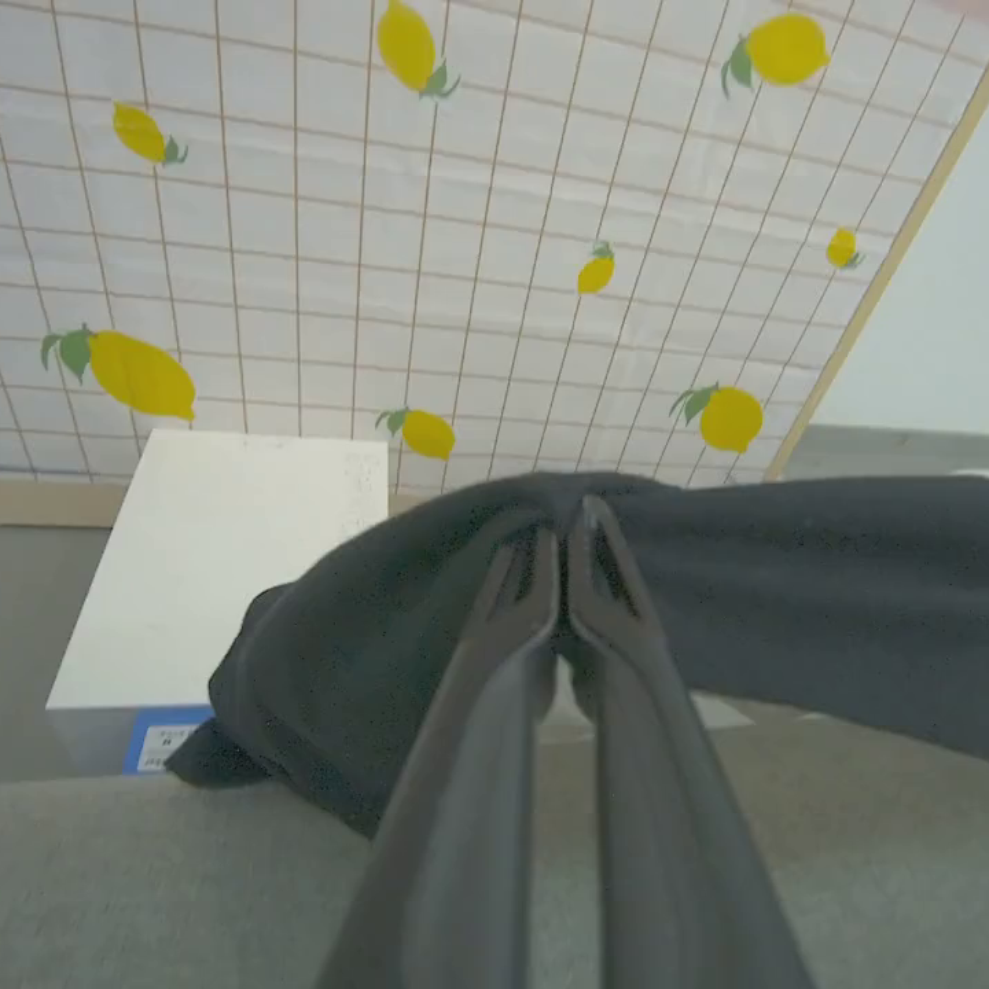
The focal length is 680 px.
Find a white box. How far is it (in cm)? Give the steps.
Location: (225, 548)
Endpoints: (50, 726), (299, 438)
Size in the image = √((299 - 50)² + (726 - 438)²) = 381 px
True size ≈ 31.8 cm
Distance = focal length × true size / size in the image = 680 × 31.8 / 381 = 56.8 cm
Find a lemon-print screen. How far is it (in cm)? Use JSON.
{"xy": [279, 246], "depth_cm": 55.1}
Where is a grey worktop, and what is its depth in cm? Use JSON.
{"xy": [6, 879], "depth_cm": 19.6}
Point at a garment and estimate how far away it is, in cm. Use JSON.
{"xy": [841, 618], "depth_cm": 15.4}
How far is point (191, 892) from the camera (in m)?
0.203
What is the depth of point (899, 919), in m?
0.232
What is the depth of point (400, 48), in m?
0.473
